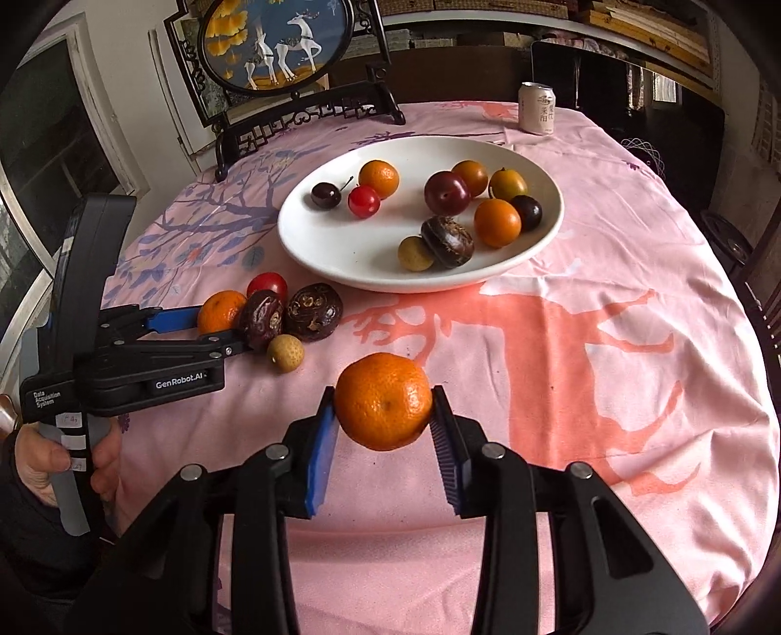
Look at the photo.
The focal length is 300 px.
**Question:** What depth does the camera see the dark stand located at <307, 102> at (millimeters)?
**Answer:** ~473 mm.

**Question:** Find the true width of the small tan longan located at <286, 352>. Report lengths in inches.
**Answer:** ~0.9 in.

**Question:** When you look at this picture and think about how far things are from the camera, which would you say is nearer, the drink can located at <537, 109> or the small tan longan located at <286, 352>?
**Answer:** The small tan longan.

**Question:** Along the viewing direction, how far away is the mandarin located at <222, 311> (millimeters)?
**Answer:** ~195 mm.

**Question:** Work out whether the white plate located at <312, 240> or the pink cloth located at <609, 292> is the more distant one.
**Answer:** The white plate.

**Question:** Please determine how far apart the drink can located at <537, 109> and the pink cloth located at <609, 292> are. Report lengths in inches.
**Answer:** ~14.7 in.

